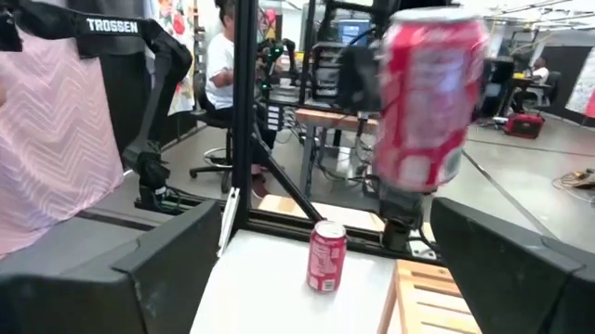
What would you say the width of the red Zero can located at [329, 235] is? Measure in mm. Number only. 62
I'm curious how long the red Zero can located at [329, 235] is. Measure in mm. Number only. 129
